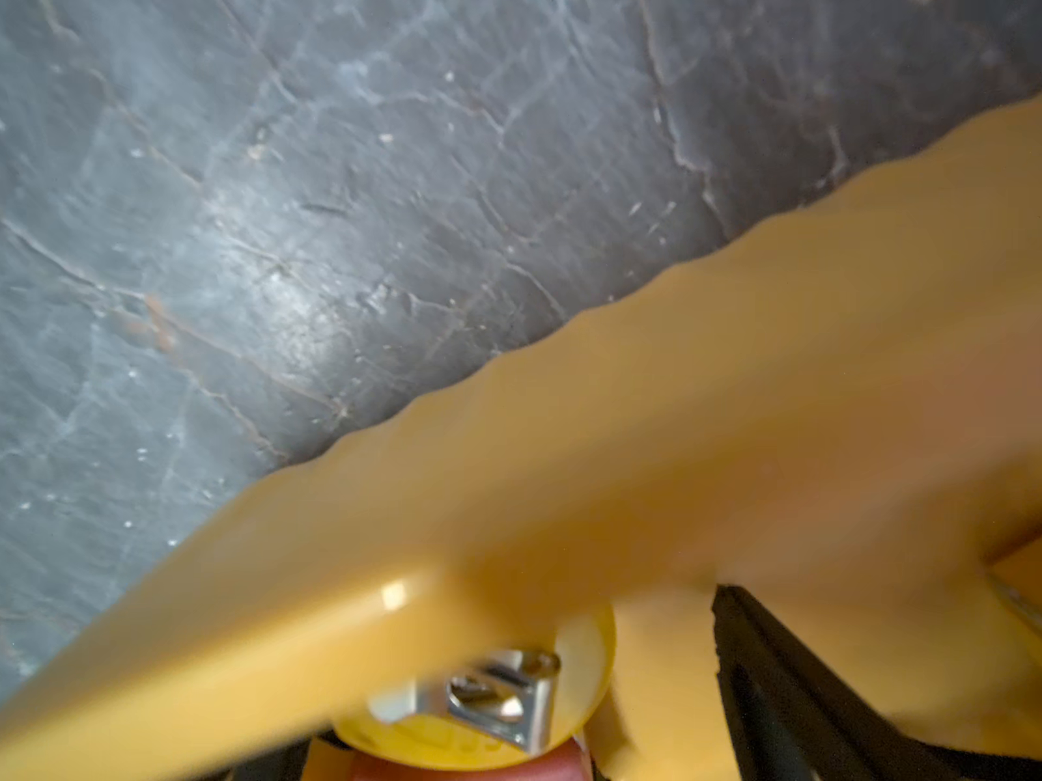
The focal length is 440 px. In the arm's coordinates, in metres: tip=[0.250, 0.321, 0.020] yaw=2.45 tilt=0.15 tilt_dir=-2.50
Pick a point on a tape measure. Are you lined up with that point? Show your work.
Tape measure: pixel (478, 701)
Spot straight below the gripper: (521, 629)
Error right in the image ≈ -0.008 m
Error up in the image ≈ 0.001 m
Image right, in the arm's axes = (cos(yaw), sin(yaw)) = (cos(2.45), sin(2.45)) = (-0.770, 0.638)
Image up, in the arm's axes = (-sin(yaw), cos(yaw)) = (-0.638, -0.770)
Move = error right × image right + error up × image up = -0.008 × (-0.770, 0.638) + 0.001 × (-0.638, -0.770) = (0.006, -0.006) m
New position = tip + move = (0.250, 0.321) + (0.006, -0.006) = (0.256, 0.315) m
Distance to move = √(0.006² + (-0.006)²) = 0.008 m
Lined up (within 0.02 m)? 0.008 < 0.02, so yes
